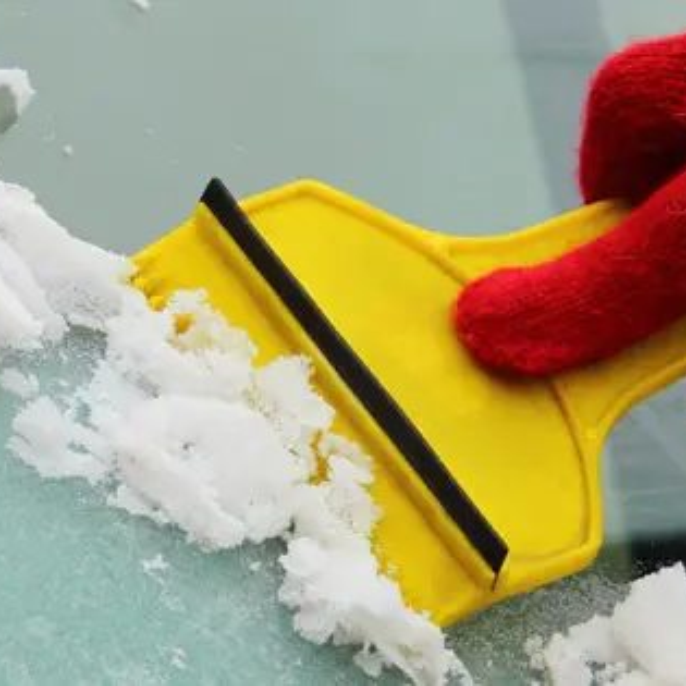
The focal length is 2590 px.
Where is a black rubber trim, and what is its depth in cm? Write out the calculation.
Location: (356, 380)
Opposite edges: (207, 188), (504, 562)
Apparent size = √((504 - 207)² + (562 - 188)²) = 478 px
Physical size ≈ 10.0 cm
Distance from the camera = focal length × physical size / apparent size = 2590 × 10.0 / 478 = 54.2 cm
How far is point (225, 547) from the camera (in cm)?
51.9
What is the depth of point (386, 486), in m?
0.54
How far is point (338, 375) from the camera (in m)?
0.54
